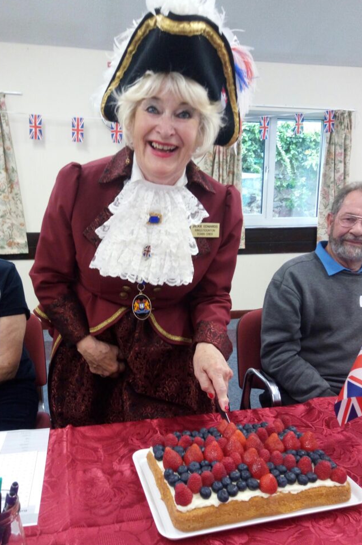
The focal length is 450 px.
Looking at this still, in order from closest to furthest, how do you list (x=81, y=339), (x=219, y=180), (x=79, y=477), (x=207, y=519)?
(x=207, y=519)
(x=79, y=477)
(x=81, y=339)
(x=219, y=180)

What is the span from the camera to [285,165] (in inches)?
217

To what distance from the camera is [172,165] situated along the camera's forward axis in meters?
1.34

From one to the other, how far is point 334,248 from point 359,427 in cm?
97

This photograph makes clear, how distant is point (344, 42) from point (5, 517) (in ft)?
16.9

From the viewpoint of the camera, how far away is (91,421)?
5.24 feet

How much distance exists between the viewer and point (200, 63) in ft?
4.05

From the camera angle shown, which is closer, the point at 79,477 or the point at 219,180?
the point at 79,477

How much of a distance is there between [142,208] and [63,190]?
10.0 inches

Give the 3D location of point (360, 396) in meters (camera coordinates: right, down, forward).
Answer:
(0.53, 0.36, 1.29)

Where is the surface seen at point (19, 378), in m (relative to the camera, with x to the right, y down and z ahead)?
(-0.66, 0.43, 1.83)

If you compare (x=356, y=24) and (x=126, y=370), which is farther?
(x=356, y=24)

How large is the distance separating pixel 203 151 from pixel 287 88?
4275 mm

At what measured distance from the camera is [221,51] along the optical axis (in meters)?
1.30

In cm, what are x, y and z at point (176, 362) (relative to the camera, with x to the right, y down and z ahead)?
(-1, 32, 157)

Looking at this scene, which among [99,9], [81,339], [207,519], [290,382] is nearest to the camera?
[207,519]

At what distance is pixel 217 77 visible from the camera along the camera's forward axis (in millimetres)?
1320

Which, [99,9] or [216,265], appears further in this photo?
[99,9]

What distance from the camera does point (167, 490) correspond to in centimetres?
99

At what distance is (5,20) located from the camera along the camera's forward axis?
154 inches

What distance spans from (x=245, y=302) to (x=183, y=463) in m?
4.63

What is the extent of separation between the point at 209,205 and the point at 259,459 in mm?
816

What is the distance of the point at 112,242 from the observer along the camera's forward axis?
1.40 metres
